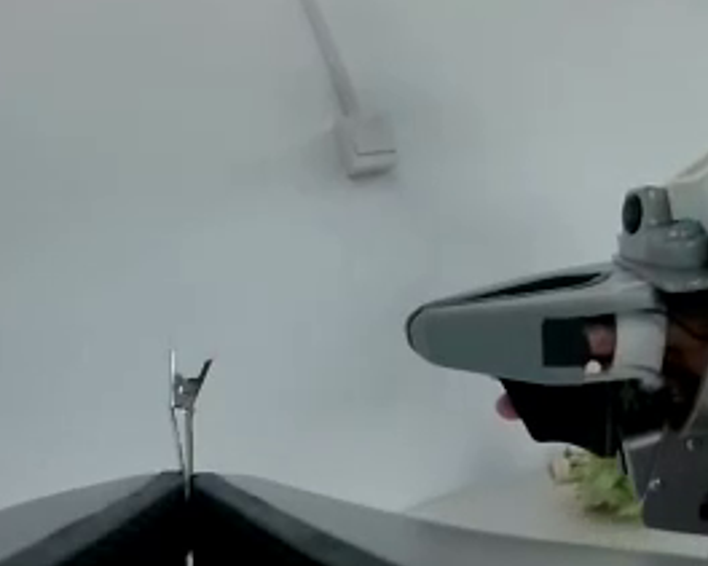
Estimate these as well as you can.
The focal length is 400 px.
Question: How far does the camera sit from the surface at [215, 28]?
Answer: roughly 0.601 m

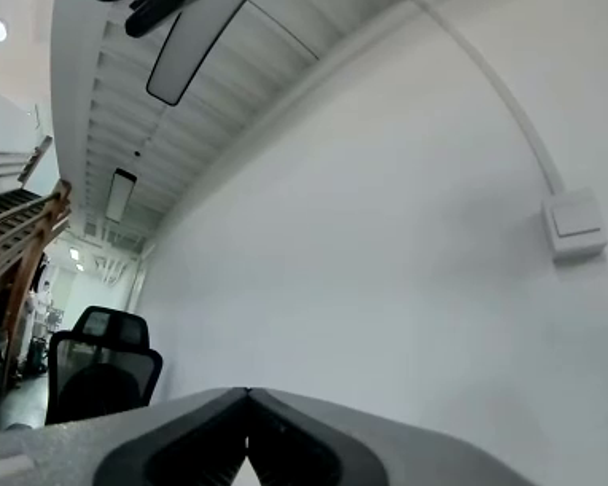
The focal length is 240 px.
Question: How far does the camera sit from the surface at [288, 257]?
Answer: roughly 0.715 m

